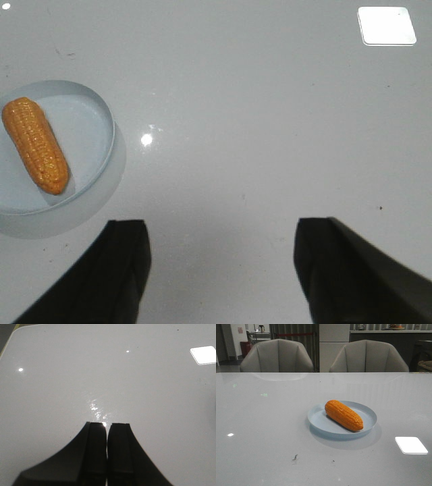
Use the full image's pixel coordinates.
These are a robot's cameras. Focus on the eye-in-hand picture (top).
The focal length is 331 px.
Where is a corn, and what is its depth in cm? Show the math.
Location: (34, 145)
Opposite edges: (14, 99), (61, 193)
Size in pixels = sqrt((61 - 14)**2 + (193 - 99)**2) = 105 px
Real size ~ 12.8 cm
Distance = focal length * real size / size in pixels = 331 * 12.8 / 105 = 40.4 cm
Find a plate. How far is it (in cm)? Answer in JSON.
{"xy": [91, 134], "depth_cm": 42.4}
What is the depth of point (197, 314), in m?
0.33
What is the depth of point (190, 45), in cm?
49.0
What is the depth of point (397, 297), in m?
0.07
